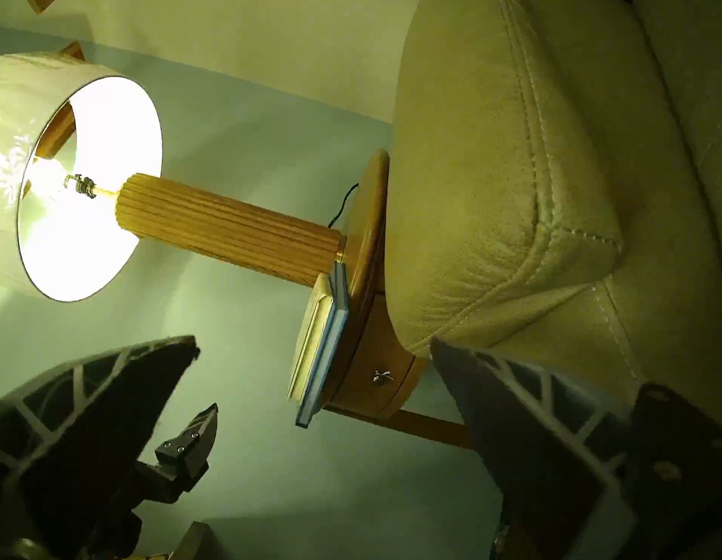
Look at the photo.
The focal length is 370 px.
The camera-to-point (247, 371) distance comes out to 0.92 metres.
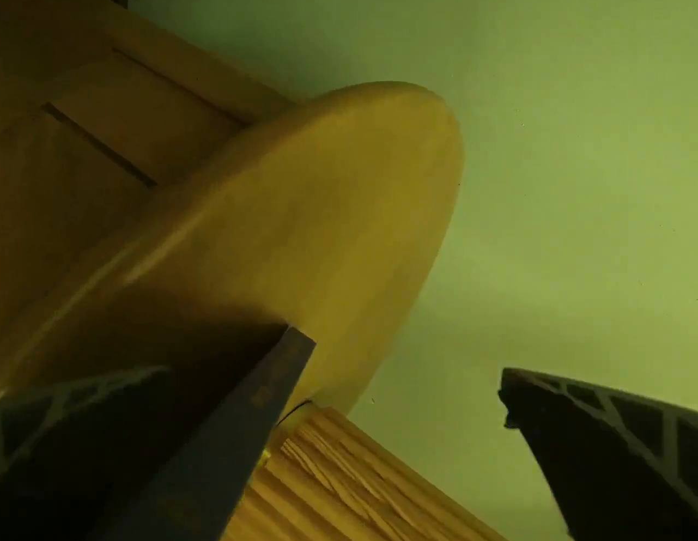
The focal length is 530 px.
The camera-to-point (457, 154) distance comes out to 0.36 metres.
